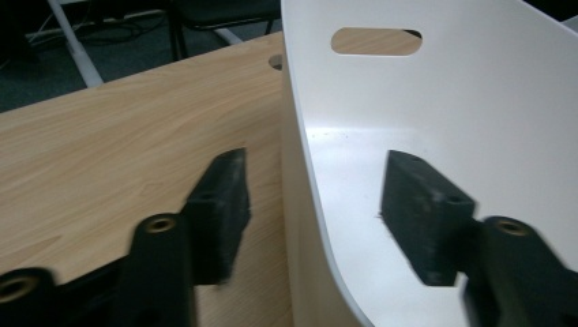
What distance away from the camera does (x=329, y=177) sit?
273mm

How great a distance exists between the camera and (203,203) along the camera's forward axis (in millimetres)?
73

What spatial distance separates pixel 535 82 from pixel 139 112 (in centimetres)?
36.9

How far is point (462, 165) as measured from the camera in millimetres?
269

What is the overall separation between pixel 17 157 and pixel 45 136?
0.03 metres

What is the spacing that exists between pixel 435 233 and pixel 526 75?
0.703 ft

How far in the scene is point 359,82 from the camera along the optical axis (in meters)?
0.29

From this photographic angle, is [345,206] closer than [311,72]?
Yes

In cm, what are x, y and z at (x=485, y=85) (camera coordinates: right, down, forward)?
(16.7, -6.7, 24.9)

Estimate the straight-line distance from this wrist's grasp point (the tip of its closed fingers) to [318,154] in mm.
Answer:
179

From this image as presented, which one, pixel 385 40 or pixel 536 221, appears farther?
pixel 385 40

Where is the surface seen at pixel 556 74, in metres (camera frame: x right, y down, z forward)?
(0.180, -0.061, 0.198)

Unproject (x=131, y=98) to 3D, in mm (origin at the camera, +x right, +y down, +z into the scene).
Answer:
(-188, -78, 352)

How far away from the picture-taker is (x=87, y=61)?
1415mm

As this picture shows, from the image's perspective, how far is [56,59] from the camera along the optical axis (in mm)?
1456

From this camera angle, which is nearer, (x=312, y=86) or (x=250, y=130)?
(x=312, y=86)

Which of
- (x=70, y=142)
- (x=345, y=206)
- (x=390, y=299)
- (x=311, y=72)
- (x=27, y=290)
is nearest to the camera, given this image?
(x=27, y=290)

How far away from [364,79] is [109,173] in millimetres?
257

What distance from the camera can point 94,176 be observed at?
272 mm

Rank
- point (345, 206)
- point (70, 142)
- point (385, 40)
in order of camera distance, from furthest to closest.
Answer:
point (385, 40) → point (70, 142) → point (345, 206)

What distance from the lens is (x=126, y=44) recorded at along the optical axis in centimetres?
159.8

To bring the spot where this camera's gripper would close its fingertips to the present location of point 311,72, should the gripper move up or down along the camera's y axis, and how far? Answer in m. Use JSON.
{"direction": "up", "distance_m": 0.093}

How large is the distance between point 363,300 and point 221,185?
167 millimetres

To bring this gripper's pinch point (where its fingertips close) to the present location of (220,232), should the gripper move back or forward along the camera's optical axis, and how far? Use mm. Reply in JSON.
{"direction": "back", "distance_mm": 38}

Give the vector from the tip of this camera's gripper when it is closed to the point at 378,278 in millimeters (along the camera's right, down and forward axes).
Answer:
(55, 76, 100)

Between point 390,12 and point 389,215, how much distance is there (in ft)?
0.70

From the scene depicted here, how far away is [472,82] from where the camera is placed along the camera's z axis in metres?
0.26
